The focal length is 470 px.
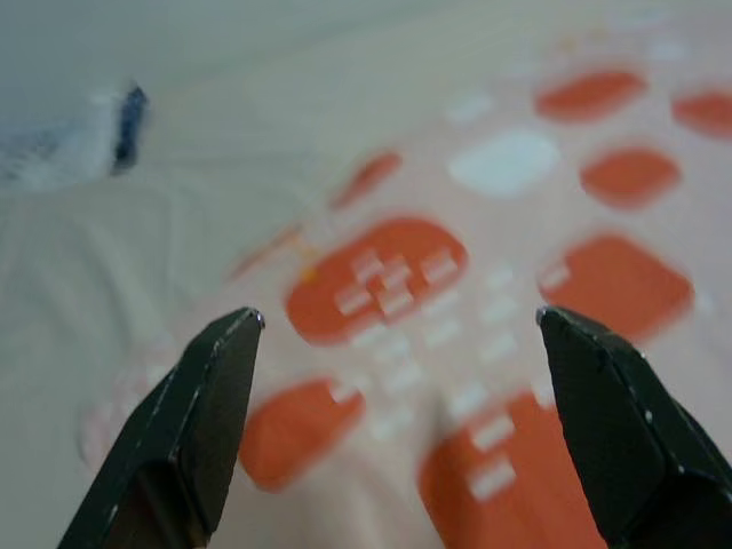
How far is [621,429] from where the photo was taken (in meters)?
0.074

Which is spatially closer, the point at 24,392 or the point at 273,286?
the point at 273,286

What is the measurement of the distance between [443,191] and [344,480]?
15.0cm

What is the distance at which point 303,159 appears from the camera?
52.1 centimetres

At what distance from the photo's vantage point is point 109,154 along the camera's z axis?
650 millimetres

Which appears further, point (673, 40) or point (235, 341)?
point (673, 40)

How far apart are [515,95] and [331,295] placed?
182mm

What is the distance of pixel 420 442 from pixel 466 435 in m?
0.017

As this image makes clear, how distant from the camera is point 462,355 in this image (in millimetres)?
190

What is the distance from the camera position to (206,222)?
0.495 m

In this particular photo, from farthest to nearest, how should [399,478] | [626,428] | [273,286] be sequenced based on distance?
[273,286] > [399,478] > [626,428]

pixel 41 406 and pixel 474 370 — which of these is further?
pixel 41 406

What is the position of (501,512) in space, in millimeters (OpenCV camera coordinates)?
(44, 82, 157)

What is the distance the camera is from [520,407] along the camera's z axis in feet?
0.566

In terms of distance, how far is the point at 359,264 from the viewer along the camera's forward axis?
232mm

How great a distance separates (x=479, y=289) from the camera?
0.205 metres

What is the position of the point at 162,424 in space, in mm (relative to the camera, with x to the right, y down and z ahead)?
(-32, 22, 68)

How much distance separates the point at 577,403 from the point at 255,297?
0.613 feet

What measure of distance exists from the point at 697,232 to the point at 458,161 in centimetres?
12.0

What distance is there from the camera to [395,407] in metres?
0.184

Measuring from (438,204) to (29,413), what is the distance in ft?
1.353

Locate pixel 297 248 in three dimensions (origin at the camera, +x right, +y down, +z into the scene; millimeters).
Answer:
(-44, -15, 263)

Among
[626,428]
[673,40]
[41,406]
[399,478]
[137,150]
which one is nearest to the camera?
[626,428]
